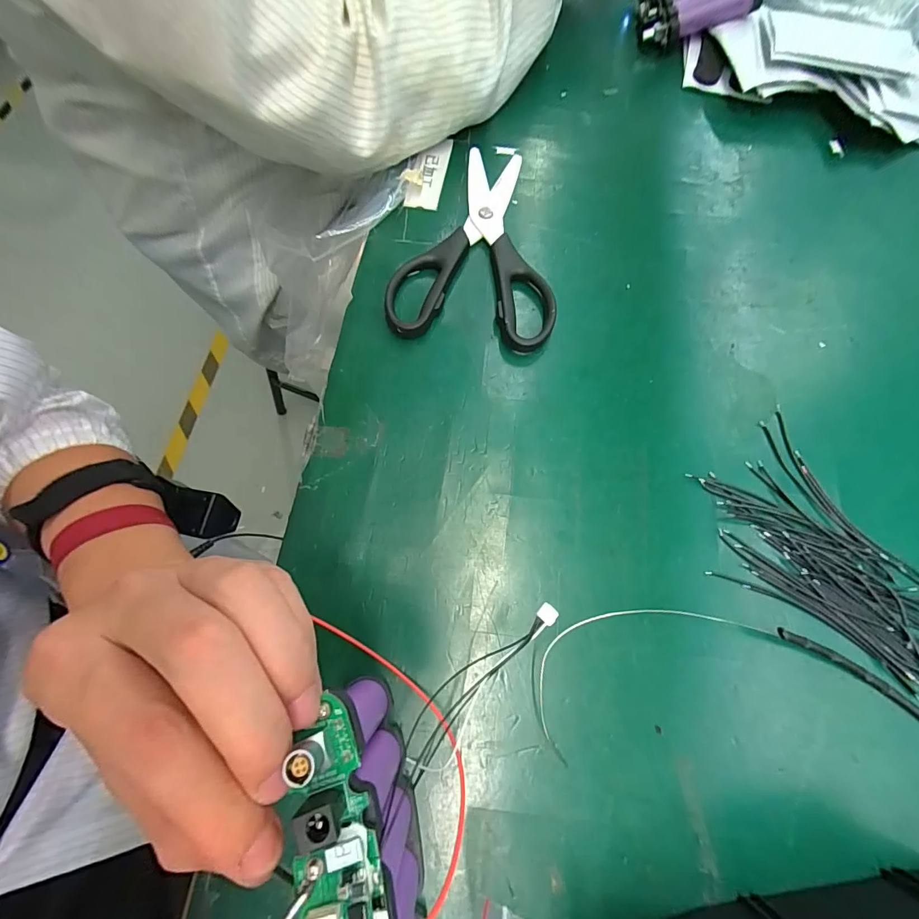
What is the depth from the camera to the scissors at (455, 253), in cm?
30.2
